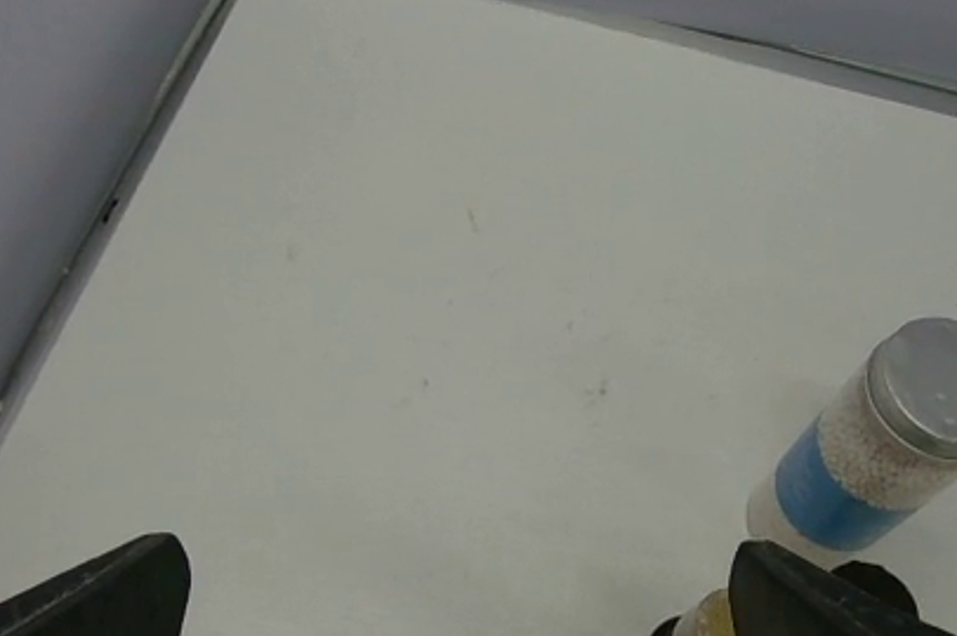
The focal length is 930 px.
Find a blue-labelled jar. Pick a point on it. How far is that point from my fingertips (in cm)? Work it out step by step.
Where the fingertips would meet: at (458, 558), depth ≈ 14.9 cm
Blue-labelled jar: at (934, 401), depth ≈ 33.6 cm
Ahead = object depth - fingertip depth = 33.6 - 14.9 = 18.7 cm
Right of the fingertips ≈ 16.8 cm
Down from the fingertips ≈ -3.6 cm
Straight-line distance = sqrt(ahead^2 + right^2 + down^2) = sqrt(18.7^2 + 16.8^2 + (-3.6)^2) = 25.4 cm
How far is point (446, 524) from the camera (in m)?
0.457
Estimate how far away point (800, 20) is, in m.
0.641
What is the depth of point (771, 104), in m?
0.601
